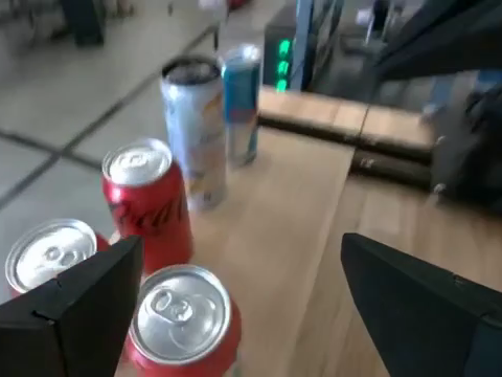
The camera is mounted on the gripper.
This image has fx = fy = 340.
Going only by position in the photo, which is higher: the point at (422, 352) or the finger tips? The finger tips.
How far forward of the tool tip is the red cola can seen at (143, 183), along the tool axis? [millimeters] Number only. 131
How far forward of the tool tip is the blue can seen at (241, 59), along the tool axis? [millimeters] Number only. 256
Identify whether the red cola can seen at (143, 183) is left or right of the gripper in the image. left
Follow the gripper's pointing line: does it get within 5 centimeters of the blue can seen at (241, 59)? No.
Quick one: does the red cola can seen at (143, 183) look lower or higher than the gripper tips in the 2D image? Higher.
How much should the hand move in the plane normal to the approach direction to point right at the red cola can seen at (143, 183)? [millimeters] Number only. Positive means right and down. [-61, 22]
